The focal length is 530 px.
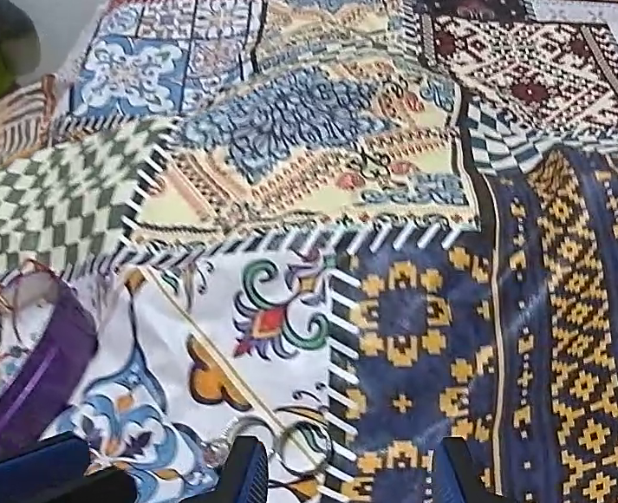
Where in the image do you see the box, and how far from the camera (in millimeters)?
(31, 374), 214 millimeters

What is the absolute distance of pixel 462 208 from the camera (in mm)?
229

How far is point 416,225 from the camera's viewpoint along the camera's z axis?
0.225 metres

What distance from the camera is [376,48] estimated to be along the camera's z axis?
0.493 m

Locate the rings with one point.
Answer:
(304, 439)

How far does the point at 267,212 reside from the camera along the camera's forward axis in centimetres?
26.0

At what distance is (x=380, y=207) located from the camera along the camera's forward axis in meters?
0.235

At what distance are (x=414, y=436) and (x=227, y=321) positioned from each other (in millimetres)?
94

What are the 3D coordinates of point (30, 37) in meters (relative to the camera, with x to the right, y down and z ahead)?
(-0.921, -0.734, 1.511)

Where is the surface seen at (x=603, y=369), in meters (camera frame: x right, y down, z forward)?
(0.094, 0.035, 0.149)

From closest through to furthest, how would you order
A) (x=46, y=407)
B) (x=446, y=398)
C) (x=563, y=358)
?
(x=563, y=358), (x=446, y=398), (x=46, y=407)

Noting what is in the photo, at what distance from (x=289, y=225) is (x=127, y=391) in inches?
4.17

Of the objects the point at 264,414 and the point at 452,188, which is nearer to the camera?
the point at 264,414

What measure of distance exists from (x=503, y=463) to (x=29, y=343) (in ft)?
0.726

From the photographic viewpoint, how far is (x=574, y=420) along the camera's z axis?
14.8cm

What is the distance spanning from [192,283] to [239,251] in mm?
25

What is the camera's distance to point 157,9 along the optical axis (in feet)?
1.971

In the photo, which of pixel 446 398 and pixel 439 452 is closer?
pixel 439 452

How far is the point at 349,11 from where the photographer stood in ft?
1.816
